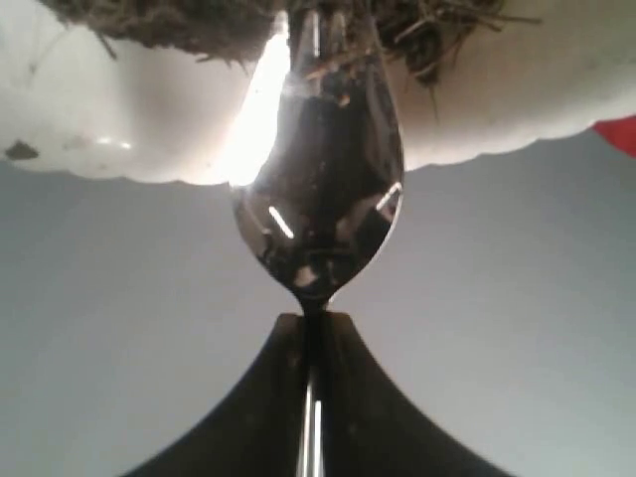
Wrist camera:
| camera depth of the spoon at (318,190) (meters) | 0.106 |
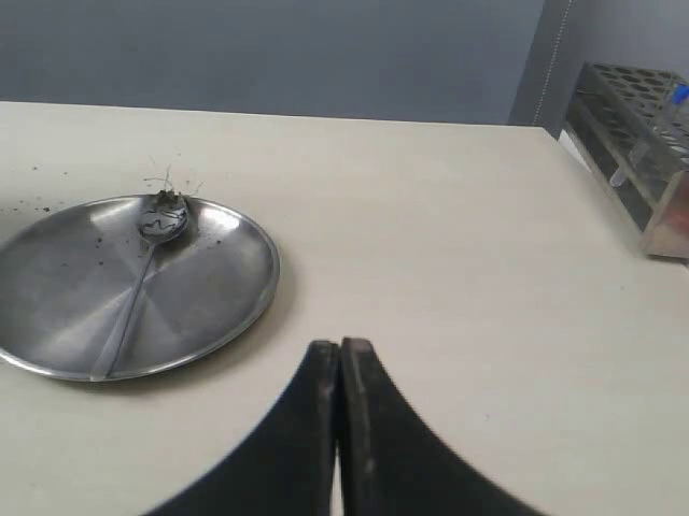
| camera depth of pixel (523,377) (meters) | 0.355 |
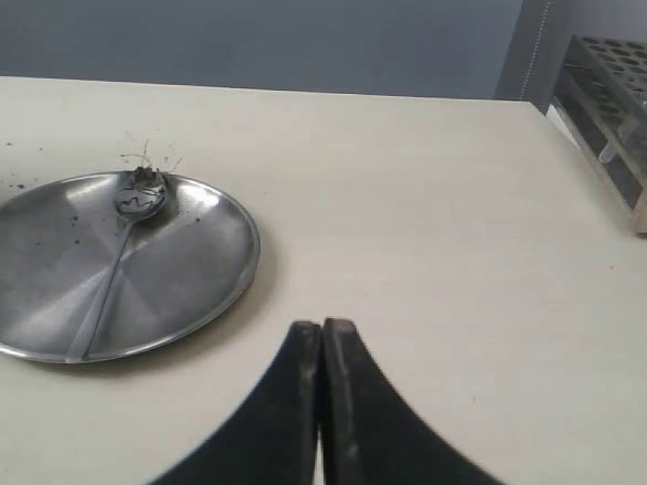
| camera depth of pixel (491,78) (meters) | 0.942 |
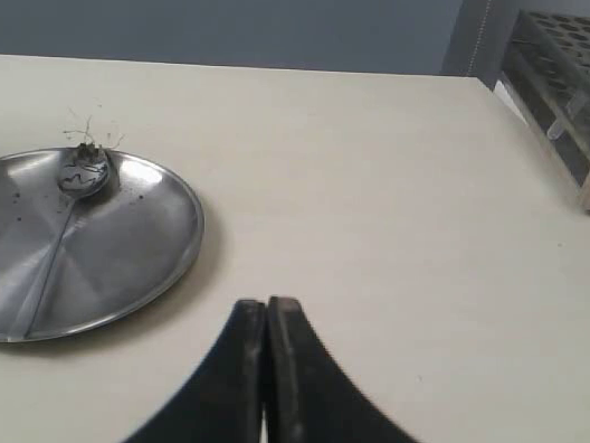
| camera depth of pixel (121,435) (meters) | 0.288 |
